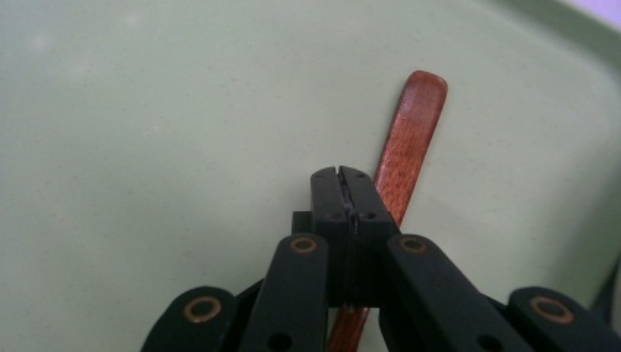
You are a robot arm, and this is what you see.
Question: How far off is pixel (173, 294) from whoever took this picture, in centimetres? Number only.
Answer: 11

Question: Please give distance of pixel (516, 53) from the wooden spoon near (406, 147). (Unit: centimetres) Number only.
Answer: 6

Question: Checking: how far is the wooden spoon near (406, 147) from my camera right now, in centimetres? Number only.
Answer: 12

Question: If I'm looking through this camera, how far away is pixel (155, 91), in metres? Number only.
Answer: 0.13

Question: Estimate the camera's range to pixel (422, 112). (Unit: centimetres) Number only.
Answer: 12

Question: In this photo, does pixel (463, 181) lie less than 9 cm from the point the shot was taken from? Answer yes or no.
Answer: No

